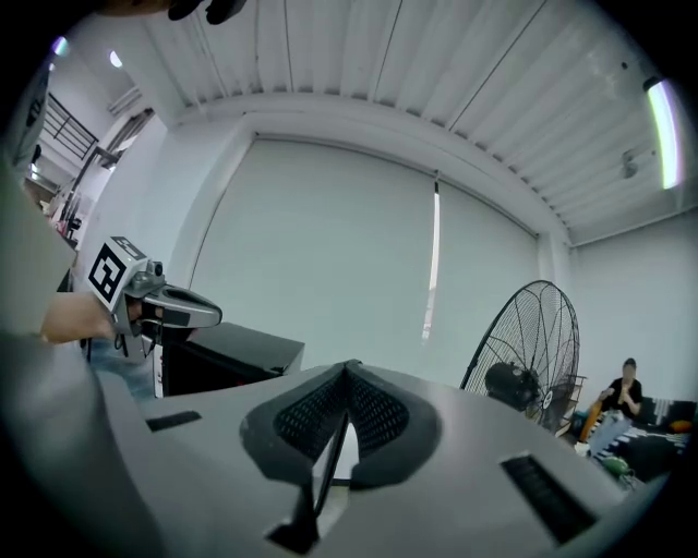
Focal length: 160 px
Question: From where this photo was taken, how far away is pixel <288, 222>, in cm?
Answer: 104.5 cm.

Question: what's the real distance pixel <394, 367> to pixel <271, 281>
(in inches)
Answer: ~38.7 in

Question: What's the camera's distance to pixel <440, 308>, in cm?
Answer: I'd say 110.6 cm.

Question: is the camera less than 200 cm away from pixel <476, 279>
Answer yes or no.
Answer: yes

